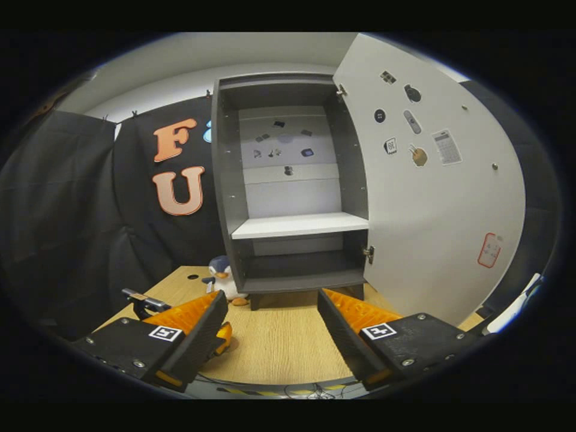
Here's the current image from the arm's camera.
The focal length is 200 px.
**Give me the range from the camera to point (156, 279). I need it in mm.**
801

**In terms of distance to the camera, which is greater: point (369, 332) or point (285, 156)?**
point (285, 156)

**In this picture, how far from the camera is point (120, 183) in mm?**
780

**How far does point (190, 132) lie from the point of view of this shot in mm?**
888

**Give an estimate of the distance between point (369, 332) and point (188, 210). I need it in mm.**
1046

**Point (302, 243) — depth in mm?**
853

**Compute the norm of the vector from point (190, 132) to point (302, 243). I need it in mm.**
917

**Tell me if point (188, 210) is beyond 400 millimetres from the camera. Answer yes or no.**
Yes

